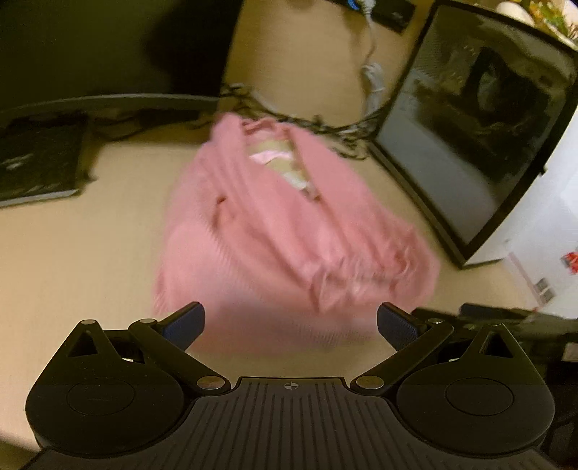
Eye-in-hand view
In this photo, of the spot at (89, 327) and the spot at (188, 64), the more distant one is the spot at (188, 64).
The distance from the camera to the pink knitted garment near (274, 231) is 301 mm.
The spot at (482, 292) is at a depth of 395 mm.
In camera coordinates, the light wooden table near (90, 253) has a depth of 240 mm.
